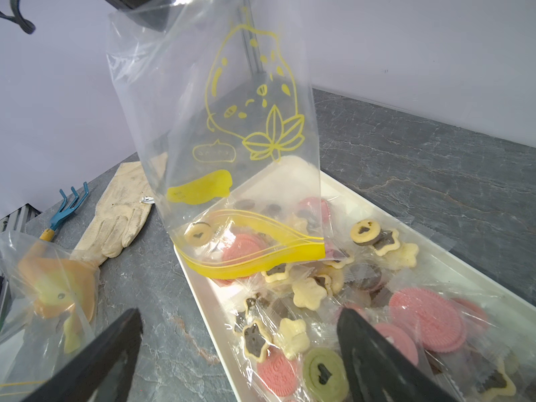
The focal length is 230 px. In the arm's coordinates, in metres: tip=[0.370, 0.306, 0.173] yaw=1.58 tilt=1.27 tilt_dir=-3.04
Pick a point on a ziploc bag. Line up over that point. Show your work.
Ziploc bag: at (47, 330)
Spot straight below the gripper: (285, 379)
Error right in the image ≈ -0.288 m
Error up in the image ≈ 0.055 m
Image right, in the arm's axes = (cos(yaw), sin(yaw)) = (cos(1.58), sin(1.58)) = (-0.009, 1.000)
Image up, in the arm's axes = (-sin(yaw), cos(yaw)) = (-1.000, -0.009)
Move = error right × image right + error up × image up = -0.288 × (-0.009, 1.000) + 0.055 × (-1.000, -0.009) = (-0.052, -0.288) m
Goal = tip + move = (0.370, 0.306) + (-0.052, -0.288) = (0.318, 0.018) m
Length of the move = √((-0.052)² + (-0.288)²) = 0.293 m
Lined up before moving (within 0.02 m)? 0.293 ≥ 0.02, so no
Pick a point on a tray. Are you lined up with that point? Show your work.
Tray: at (447, 268)
Spot straight below the gripper: (285, 379)
Error right in the image ≈ 0.157 m
Error up in the image ≈ 0.071 m
Image right, in the arm's axes = (cos(yaw), sin(yaw)) = (cos(1.58), sin(1.58)) = (-0.009, 1.000)
Image up, in the arm's axes = (-sin(yaw), cos(yaw)) = (-1.000, -0.009)
Move = error right × image right + error up × image up = 0.157 × (-0.009, 1.000) + 0.071 × (-1.000, -0.009) = (-0.072, 0.156) m
Goal = tip + move = (0.370, 0.306) + (-0.072, 0.156) = (0.298, 0.462) m
Length of the move = √((-0.072)² + 0.156²) = 0.172 m
Lined up (within 0.02 m)? 0.172 ≥ 0.02, so no
